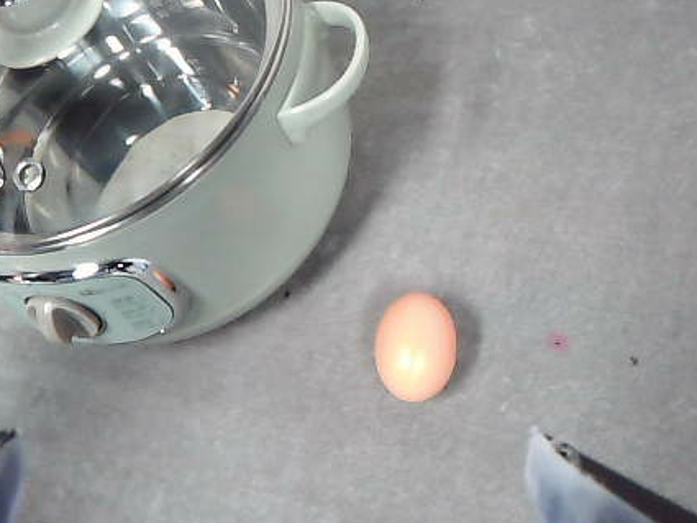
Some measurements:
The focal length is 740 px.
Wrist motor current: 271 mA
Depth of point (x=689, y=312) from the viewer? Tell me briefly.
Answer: About 389 mm.
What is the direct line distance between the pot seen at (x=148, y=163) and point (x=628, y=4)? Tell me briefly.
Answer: I get 322 mm.
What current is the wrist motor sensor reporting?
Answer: 271 mA
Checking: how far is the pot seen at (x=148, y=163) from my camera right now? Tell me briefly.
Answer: It's about 494 mm away.
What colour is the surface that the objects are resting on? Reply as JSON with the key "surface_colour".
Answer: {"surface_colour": "grey"}
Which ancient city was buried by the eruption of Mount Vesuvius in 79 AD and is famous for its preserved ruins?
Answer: Pompeii was buried by the eruption of Mount Vesuvius in 79 AD.
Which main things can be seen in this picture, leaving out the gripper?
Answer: An electric pot with a clear lid, an egg
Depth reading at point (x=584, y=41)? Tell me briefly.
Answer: 485 mm, roughly.
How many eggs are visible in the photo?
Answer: There is one egg visible.
